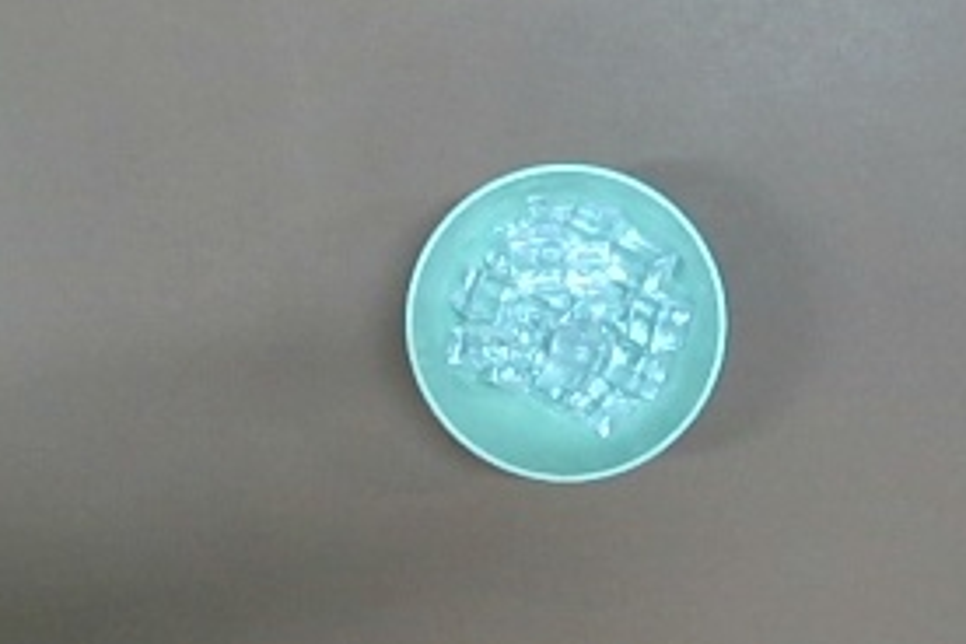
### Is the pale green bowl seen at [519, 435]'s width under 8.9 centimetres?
nope

